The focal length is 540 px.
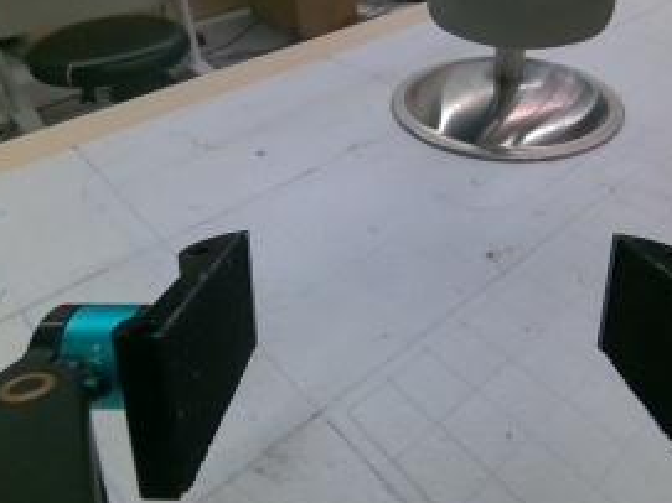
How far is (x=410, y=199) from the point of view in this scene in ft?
0.914

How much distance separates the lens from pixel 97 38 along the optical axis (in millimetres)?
1093

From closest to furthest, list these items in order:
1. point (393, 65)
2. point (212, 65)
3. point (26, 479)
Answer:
point (26, 479) < point (393, 65) < point (212, 65)

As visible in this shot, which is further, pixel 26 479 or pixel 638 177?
pixel 638 177

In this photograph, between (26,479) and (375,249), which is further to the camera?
(375,249)

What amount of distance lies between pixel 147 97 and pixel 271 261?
219 mm

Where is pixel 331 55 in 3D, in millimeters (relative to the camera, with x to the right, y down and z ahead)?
(-3, -157, 431)

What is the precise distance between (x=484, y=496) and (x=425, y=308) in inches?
3.12

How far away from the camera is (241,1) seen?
8.095 feet

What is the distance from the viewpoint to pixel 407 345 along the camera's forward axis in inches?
8.17

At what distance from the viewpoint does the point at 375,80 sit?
391mm

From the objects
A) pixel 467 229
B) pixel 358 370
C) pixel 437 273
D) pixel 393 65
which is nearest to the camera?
pixel 358 370

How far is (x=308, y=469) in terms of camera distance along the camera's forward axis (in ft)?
0.572

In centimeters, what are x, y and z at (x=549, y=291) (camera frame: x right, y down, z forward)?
(9.0, 1.7, 22.2)

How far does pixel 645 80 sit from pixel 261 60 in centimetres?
28.8

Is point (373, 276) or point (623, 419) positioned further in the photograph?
point (373, 276)

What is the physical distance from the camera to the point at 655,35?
42.0 centimetres

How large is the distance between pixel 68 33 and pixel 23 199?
992 millimetres

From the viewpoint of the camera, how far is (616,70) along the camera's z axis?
375 mm

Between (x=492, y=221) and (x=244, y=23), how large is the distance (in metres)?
2.379

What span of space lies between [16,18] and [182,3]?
474 mm

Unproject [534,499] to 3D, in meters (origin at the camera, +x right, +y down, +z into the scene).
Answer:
(0.060, 0.075, 0.159)

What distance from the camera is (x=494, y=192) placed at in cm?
27.8
